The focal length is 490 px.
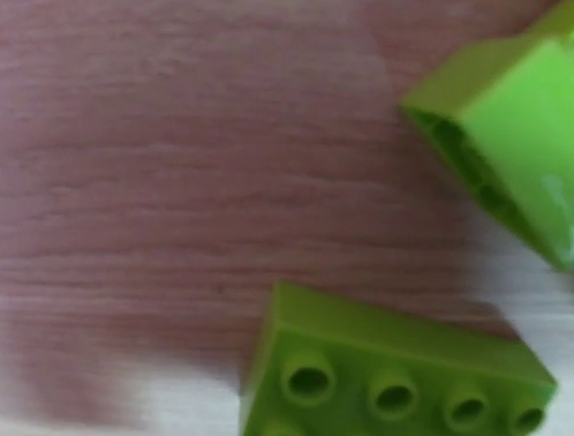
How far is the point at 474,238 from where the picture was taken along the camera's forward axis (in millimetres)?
97

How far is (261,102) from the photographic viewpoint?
0.088m

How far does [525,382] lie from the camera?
3.32 inches

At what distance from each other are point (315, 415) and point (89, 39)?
8.3 cm

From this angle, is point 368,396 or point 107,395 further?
point 107,395

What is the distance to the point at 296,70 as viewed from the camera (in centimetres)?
8.6

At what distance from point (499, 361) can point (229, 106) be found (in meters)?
0.073

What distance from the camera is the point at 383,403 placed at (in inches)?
3.25

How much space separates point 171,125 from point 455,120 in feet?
0.171

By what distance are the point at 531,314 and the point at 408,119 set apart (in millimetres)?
56

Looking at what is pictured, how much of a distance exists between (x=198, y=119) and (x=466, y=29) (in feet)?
0.176

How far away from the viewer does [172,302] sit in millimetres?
99

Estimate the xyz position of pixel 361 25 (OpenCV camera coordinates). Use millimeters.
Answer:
(13, -36, 84)

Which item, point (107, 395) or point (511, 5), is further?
point (107, 395)

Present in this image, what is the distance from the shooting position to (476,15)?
0.083 m

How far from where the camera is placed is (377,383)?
8.0 centimetres

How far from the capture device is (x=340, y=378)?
8.2cm

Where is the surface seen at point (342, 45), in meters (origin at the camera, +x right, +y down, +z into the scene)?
(0.010, -0.032, 0.085)

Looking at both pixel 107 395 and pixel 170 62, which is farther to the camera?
pixel 107 395

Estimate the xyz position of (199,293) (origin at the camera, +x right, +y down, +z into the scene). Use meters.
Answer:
(-0.018, 0.015, 0.098)

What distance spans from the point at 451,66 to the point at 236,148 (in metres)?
0.042
